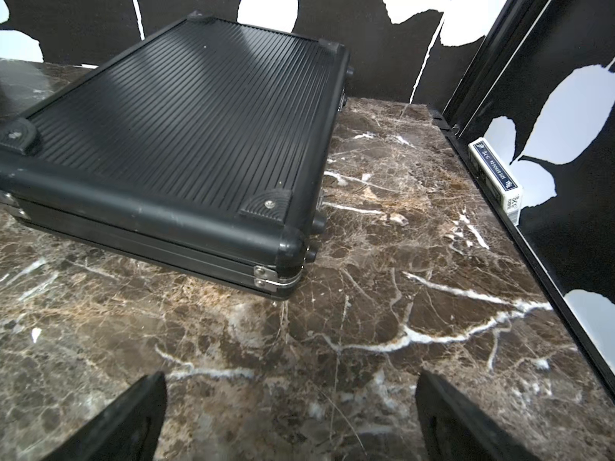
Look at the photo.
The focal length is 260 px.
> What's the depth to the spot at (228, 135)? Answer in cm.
Its depth is about 18 centimeters.
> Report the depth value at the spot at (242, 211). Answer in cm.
Close to 14 centimeters.
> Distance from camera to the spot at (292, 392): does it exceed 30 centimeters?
no
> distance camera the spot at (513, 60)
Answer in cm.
Looks like 37 centimeters.
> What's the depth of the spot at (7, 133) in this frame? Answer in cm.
That's 14 centimeters.
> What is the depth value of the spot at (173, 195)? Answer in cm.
Approximately 14 centimeters.
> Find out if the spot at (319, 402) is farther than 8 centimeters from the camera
yes
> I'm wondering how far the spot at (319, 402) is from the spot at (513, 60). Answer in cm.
That's roughly 45 centimeters.
